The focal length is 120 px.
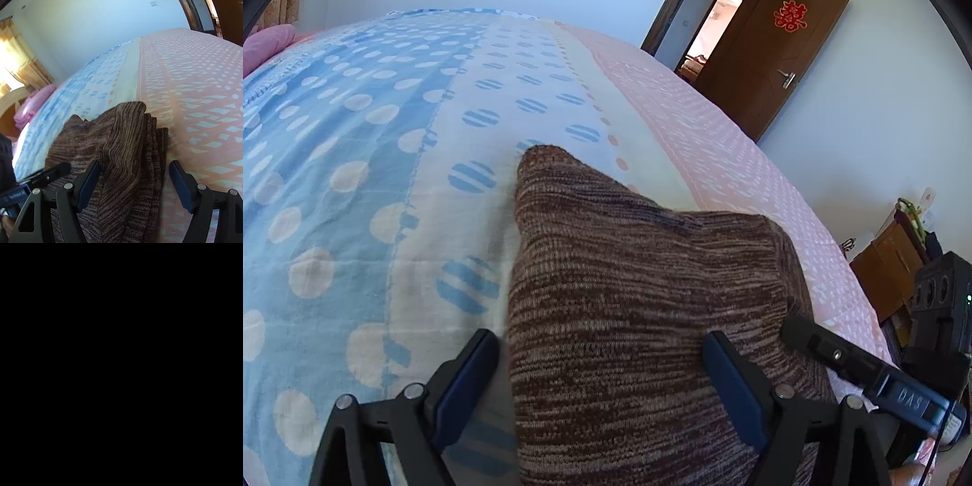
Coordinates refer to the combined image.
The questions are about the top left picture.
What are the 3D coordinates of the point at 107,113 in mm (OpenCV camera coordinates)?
(-19, -12, 163)

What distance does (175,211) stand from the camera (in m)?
0.070

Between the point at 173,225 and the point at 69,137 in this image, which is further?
the point at 69,137

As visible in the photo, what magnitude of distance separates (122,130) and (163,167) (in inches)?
2.21

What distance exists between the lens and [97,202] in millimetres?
91

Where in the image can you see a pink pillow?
(29,109)

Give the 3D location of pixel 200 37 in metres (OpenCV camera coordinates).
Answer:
(0.314, -0.369, 0.332)

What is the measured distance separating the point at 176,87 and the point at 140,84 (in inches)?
3.35

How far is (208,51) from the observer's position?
22.1 centimetres

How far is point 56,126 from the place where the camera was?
355 mm

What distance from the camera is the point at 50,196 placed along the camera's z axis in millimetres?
63

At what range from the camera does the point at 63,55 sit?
192.1cm

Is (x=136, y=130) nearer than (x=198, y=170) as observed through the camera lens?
No

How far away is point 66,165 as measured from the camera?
0.471 feet

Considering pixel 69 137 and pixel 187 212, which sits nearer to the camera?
pixel 187 212

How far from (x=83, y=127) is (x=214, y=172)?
181 mm

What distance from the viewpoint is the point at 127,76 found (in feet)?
1.022

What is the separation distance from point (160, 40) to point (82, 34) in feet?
6.039
